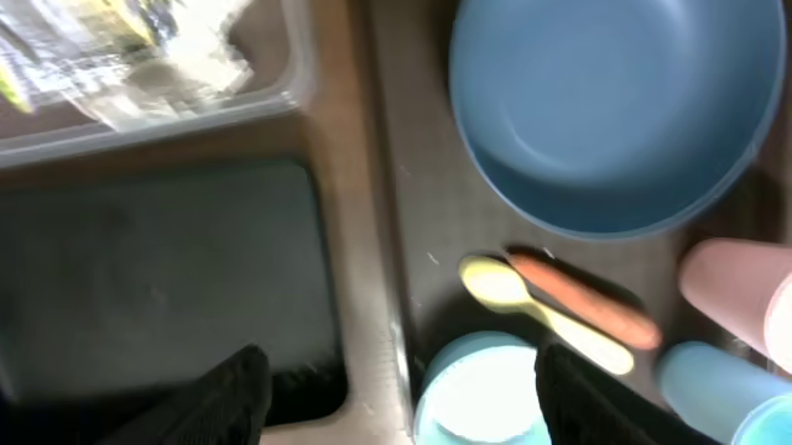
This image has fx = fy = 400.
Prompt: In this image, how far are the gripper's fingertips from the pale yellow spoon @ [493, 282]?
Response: 21.4 cm

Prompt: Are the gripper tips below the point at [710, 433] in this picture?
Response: no

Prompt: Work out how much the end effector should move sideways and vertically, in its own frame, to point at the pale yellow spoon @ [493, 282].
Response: right 7.0 cm, down 9.7 cm

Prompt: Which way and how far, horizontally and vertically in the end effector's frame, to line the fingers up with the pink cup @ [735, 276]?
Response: right 22.1 cm, down 7.3 cm

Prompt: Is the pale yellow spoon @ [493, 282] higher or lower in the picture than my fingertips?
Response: higher

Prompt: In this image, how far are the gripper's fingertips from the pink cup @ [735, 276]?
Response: 27.6 cm

